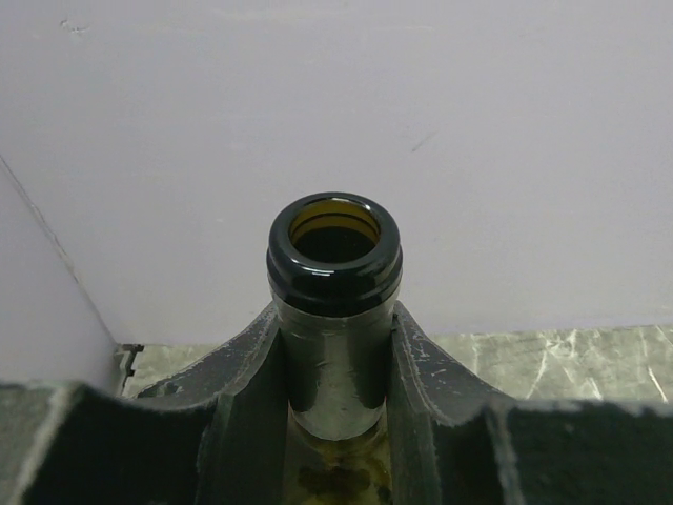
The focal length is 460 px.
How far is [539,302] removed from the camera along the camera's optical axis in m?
0.437

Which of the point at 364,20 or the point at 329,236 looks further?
the point at 364,20

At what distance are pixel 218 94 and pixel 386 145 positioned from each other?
123 millimetres

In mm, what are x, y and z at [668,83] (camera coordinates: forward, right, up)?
(294, 226, 115)

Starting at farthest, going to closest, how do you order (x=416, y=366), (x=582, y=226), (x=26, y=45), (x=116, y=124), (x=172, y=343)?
(x=172, y=343) → (x=582, y=226) → (x=116, y=124) → (x=26, y=45) → (x=416, y=366)

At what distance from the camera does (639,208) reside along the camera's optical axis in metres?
0.364

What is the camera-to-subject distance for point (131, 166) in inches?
14.01

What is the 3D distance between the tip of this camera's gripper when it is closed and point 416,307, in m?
0.311

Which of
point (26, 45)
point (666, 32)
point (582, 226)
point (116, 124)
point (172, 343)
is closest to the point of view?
point (666, 32)

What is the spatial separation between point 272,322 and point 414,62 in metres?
0.237

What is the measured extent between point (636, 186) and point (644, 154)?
0.101 feet

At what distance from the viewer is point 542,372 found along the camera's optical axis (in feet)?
1.388

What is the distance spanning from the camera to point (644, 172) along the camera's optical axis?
340mm

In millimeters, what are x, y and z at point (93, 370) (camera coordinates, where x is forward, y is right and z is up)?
(457, -239, -116)

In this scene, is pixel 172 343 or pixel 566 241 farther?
pixel 172 343

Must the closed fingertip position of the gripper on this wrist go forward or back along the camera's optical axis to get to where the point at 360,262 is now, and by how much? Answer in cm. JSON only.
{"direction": "back", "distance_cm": 5.3}

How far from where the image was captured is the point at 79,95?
1.044ft

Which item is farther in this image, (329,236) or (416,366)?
(329,236)

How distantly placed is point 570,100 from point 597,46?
0.037 meters

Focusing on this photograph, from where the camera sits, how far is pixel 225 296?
448mm

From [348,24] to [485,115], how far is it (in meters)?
0.113

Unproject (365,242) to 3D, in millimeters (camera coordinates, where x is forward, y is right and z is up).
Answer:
(114, 7, 2)

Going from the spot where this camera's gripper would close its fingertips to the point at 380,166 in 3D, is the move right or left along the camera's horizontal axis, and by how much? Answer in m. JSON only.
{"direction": "right", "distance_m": 0.031}

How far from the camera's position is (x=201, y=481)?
2.42 inches

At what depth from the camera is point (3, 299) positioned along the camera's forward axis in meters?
0.351

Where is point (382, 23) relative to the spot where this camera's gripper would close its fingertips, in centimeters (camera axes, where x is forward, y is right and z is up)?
(12.8, 2.6, 15.9)

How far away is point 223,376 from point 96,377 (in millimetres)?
446
